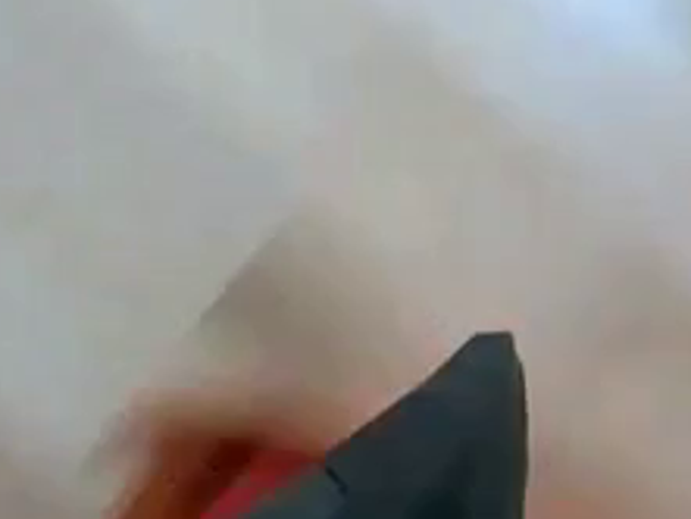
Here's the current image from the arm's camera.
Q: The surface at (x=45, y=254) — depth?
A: 27.2 cm.
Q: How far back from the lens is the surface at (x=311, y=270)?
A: 25.5 cm.
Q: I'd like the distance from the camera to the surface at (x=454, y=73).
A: 24.2 cm.
